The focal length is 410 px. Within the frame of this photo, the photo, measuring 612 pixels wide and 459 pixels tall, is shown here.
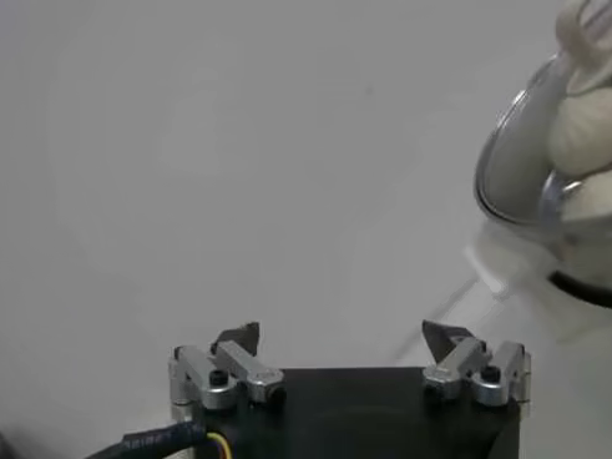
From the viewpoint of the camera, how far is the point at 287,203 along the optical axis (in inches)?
24.73

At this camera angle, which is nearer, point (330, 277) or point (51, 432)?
point (330, 277)

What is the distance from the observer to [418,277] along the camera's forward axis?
64.4 cm

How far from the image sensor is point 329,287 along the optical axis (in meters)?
0.657

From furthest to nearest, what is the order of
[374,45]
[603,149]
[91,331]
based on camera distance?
[91,331]
[374,45]
[603,149]

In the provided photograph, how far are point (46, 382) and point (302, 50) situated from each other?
70.6 centimetres

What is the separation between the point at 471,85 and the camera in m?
0.573

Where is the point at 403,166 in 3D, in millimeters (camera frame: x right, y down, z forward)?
(144, -92, 605)

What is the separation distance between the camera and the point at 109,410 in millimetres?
739

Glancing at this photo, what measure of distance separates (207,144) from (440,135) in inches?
13.40

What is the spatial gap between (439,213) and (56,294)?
2.076 ft

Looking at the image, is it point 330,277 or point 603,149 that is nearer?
point 603,149

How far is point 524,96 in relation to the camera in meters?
0.363

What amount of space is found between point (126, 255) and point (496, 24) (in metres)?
0.642

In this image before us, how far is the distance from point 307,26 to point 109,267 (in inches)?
18.77

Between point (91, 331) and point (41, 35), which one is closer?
point (41, 35)

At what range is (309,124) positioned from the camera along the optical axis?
59.7 centimetres

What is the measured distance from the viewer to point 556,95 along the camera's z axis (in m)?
0.352

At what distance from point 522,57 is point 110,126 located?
23.40 inches

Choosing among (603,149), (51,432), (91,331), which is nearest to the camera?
(603,149)

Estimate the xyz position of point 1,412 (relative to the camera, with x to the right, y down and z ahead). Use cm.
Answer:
(-55.2, 33.1, 75.0)

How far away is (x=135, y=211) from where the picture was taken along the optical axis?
0.643m

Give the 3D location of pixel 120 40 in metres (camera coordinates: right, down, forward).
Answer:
(-0.260, -0.264, 0.583)
